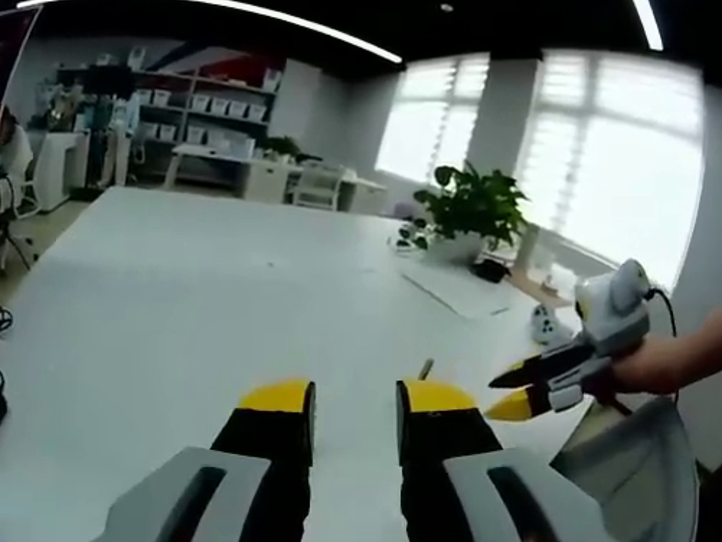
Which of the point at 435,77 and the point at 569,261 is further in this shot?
the point at 435,77

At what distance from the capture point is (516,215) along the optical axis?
0.983m

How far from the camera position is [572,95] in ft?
6.360

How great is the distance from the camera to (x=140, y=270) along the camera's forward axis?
0.431 m

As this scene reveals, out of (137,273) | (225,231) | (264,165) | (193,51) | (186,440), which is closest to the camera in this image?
(186,440)

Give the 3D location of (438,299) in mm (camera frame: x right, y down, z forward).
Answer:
(180, 66, 692)

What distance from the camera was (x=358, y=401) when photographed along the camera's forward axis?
33.4 centimetres

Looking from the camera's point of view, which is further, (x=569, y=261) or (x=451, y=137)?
(x=451, y=137)

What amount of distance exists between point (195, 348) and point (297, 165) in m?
3.236

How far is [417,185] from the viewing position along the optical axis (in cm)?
368.6

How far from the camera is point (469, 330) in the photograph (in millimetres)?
581

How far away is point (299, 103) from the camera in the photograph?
16.299 feet

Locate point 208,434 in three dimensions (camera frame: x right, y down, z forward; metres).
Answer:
(-0.138, 0.155, 0.228)

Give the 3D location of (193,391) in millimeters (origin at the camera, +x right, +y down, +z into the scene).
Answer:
(-172, 130, 268)

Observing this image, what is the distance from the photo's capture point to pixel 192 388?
270 mm

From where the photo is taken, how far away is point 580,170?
6.519 ft

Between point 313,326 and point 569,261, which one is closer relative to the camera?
point 313,326

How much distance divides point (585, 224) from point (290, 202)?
2.882m

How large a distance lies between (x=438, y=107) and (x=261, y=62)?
11.073 feet

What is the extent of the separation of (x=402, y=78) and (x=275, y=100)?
2.312 metres

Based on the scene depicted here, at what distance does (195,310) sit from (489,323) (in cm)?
58.3

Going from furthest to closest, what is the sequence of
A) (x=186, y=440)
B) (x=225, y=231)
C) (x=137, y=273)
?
(x=225, y=231)
(x=137, y=273)
(x=186, y=440)

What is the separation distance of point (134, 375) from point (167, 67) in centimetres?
570.7
